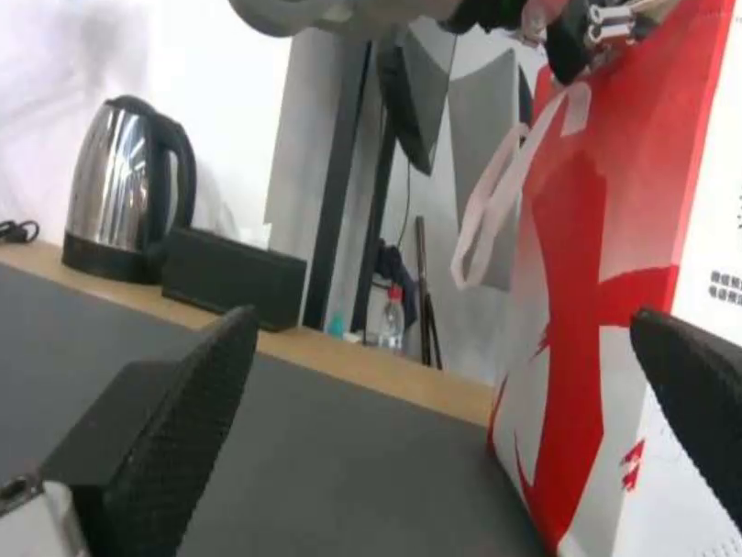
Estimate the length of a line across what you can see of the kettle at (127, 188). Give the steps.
Actual size ~ 20.1 cm
Endpoints: (74, 179), (195, 200)
Size in pixels = sqrt((195 - 74)**2 + (200 - 179)**2) = 123 px
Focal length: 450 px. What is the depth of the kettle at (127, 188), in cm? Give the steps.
Distance = focal length * actual size / size in pixels = 450 * 20.1 / 123 = 73.5 cm
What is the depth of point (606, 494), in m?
0.288
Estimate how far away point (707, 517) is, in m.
0.270
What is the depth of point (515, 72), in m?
1.521
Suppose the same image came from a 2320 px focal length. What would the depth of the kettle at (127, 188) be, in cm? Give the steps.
Distance = focal length * actual size / size in pixels = 2320 * 20.1 / 123 = 379.1 cm
